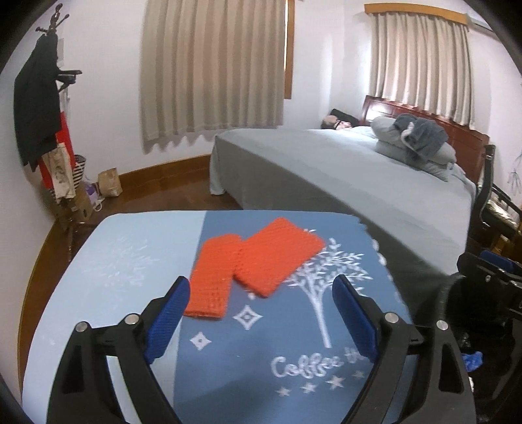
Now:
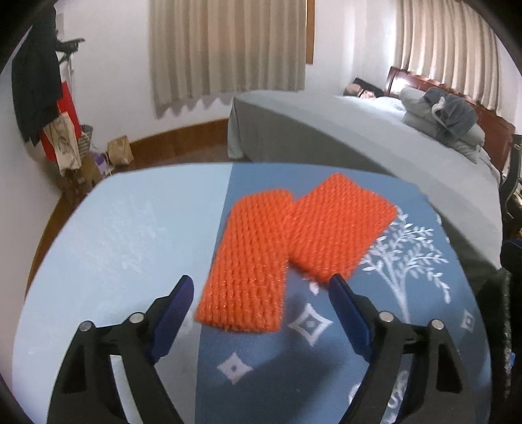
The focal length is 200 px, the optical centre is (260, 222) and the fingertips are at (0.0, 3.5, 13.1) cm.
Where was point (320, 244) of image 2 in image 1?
[256, 269]
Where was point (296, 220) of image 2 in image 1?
[242, 253]
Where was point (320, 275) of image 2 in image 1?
[254, 287]
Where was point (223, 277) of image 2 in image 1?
[194, 288]
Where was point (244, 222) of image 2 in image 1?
[208, 256]
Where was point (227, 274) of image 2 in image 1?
[196, 286]
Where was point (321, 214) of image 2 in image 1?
[261, 248]
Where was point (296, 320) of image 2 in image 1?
[238, 314]
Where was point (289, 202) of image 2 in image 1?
[239, 241]
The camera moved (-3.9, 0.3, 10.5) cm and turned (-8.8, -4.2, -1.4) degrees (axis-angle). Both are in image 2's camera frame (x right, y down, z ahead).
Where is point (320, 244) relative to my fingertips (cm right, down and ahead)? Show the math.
Match in image 1: (256, 269)
Lens distortion: small
Without the rotation = (256, 269) rotated by (8.8, 4.2, 1.4) degrees = (270, 238)
Shift in x = 270 − 320 = -50 px
Pixels from centre = 270 − 260 = 10 px
Depth = (focal length × move right − pixels from centre × move ahead) / shift = (200 × (-3.9) − 10 × 10.5) / (-50) = (-780 − 105) / (-50) = -885 / (-50) = 17.7 cm
Right of the camera = (x − centre x) × depth / focal length = (320 − 260) × 17.7 / 200 = 5.3 cm
Down from the camera = (y − centre y) × depth / focal length = (244 − 222) × 17.7 / 200 = 1.9 cm
From the fingertips = (right, down, depth) − fingertips = (5.3, 1.9, 17.7) − (0.0, 3.5, 13.1) = (5.3, -1.6, 4.6) cm
Between the fingers? no
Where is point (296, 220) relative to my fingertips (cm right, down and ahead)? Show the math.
Match in image 1: (242, 253)
Lens distortion: small
Without the rotation = (242, 253) rotated by (8.8, 4.2, 1.4) degrees = (256, 222)
Shift in x = 256 − 296 = -40 px
Pixels from centre = 256 − 260 = -4 px
Depth = (focal length × move right − pixels from centre × move ahead) / shift = (200 × (-3.9) − (-4) × 10.5) / (-40) = (-780 − (-42)) / (-40) = -738 / (-40) = 18.4 cm
Right of the camera = (x − centre x) × depth / focal length = (296 − 260) × 18.4 / 200 = 3.3 cm
Down from the camera = (y − centre y) × depth / focal length = (220 − 222) × 18.4 / 200 = -0.2 cm
From the fingertips = (right, down, depth) − fingertips = (3.3, -0.2, 18.4) − (0.0, 3.5, 13.1) = (3.3, -3.7, 5.3) cm
Between the fingers? no
